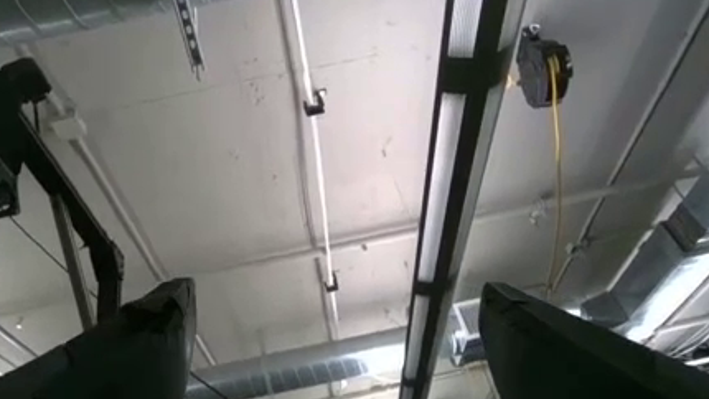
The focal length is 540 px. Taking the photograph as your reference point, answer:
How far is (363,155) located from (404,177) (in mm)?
317

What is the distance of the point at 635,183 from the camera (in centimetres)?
353.5

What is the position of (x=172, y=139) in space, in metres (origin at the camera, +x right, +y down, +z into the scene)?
(-0.865, -0.286, 2.463)

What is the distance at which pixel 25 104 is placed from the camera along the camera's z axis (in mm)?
733

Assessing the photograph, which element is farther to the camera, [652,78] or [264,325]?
[264,325]

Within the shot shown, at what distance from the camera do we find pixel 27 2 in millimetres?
1364

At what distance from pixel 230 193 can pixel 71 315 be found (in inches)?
52.95

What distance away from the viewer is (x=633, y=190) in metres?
3.580

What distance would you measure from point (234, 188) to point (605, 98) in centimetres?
196.3

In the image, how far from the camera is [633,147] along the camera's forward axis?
10.673ft

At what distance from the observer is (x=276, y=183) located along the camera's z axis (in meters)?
2.842

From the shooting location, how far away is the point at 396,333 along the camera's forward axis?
383.7 cm

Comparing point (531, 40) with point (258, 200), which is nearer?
point (531, 40)

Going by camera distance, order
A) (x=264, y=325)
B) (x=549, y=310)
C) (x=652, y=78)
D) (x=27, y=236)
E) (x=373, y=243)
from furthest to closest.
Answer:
(x=264, y=325), (x=373, y=243), (x=652, y=78), (x=27, y=236), (x=549, y=310)

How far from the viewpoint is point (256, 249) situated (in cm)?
319.9

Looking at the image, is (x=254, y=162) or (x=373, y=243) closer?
(x=254, y=162)

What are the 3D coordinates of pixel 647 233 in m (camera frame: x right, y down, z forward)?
(2.040, 0.242, 4.024)

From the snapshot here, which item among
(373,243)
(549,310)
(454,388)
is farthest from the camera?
(454,388)

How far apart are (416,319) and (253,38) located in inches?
62.07

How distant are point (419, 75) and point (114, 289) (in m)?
1.887

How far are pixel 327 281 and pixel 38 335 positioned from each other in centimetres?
189.8

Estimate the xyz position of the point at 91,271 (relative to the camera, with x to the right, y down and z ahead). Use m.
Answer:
(-0.524, 0.143, 1.009)

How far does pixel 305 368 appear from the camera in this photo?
371.4cm
